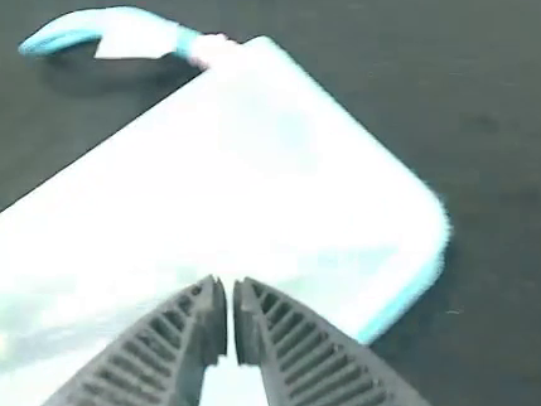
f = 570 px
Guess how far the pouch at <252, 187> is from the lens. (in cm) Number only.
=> 25.4
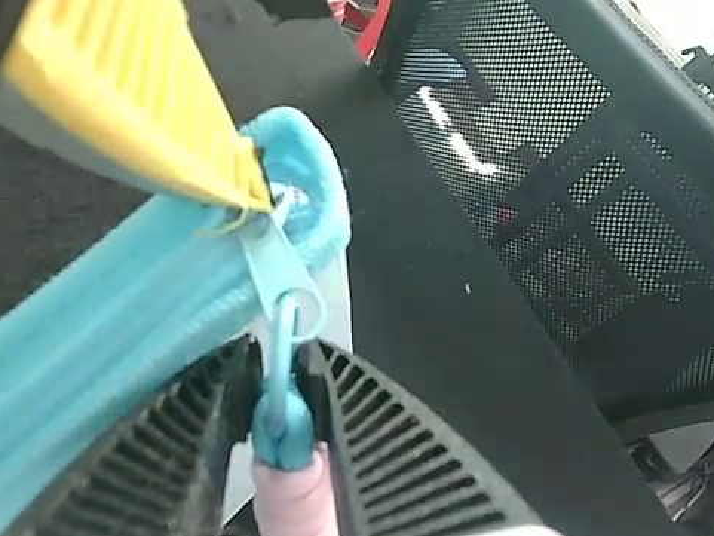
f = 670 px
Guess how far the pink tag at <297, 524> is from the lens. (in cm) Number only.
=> 13.2
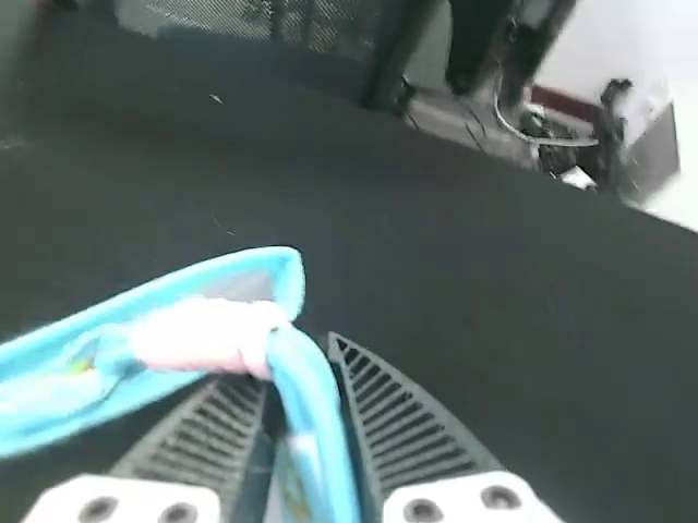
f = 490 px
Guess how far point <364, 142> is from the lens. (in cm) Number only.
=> 46.1
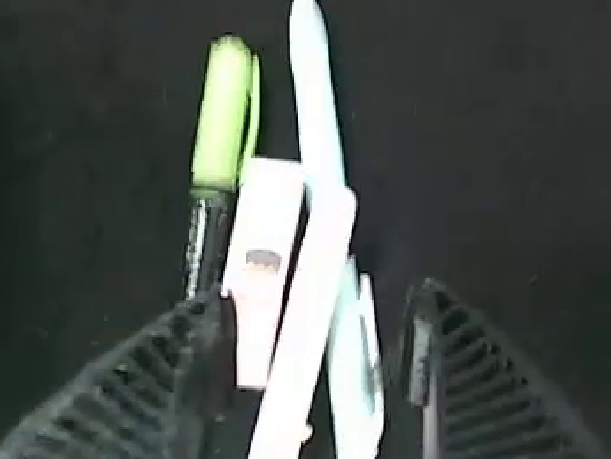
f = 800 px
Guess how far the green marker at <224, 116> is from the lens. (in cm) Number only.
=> 22.5
